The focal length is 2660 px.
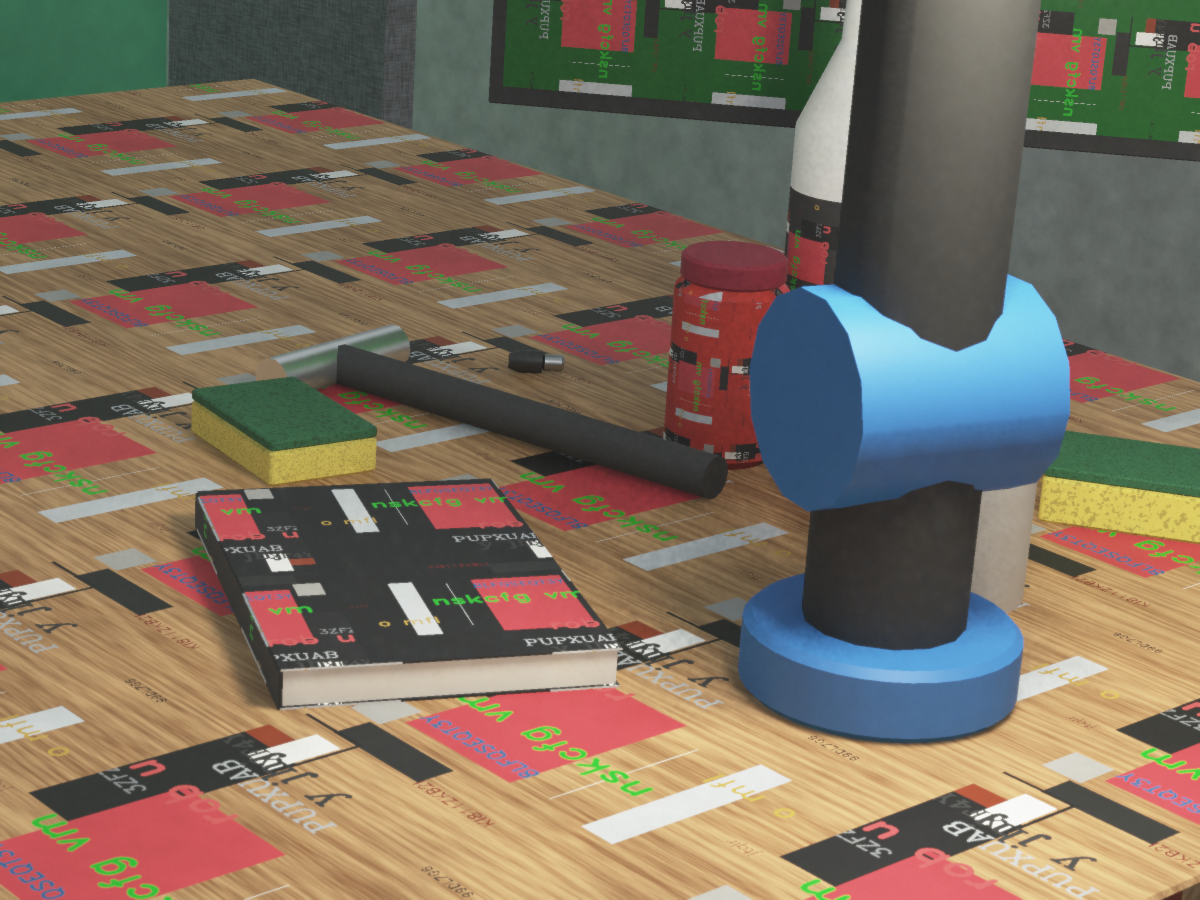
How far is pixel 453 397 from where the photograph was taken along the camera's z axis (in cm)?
156.4

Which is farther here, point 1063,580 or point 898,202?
point 1063,580

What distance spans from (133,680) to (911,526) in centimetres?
35.6

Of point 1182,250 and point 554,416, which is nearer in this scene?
point 554,416

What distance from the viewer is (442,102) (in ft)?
16.477

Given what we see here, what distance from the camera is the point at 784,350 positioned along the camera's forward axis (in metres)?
1.187

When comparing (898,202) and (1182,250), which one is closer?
(898,202)

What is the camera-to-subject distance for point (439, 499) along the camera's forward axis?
139.3cm

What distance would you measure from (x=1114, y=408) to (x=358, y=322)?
1.626ft

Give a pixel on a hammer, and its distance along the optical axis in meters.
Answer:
[495, 409], 1.546 meters

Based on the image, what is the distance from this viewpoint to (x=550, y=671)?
3.988 feet

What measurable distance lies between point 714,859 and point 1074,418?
669mm

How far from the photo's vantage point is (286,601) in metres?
1.248

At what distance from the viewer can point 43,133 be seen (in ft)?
7.356

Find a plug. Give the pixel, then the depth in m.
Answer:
(534, 361), 1.673 m

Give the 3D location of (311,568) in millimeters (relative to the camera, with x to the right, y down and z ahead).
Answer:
(-140, 57, 1289)

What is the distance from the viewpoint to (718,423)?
151.2 centimetres

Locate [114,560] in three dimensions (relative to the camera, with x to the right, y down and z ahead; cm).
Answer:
(-24.4, 5.5, 133.6)

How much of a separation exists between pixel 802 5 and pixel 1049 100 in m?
0.170
